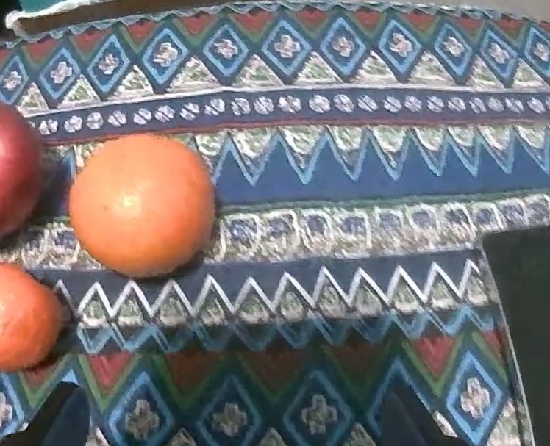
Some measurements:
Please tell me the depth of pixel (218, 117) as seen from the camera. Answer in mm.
245 millimeters, roughly.
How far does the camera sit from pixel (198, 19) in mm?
Maybe 264 millimeters.
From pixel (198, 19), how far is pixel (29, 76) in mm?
Straight line: 115 millimeters.
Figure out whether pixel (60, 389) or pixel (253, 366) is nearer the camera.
Pretty sure it's pixel (60, 389).
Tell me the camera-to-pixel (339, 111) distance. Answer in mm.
Somewhere near 249 millimeters.
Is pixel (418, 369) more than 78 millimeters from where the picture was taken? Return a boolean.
true
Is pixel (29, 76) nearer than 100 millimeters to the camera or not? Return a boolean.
false
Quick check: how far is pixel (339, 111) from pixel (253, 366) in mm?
I get 147 millimeters.
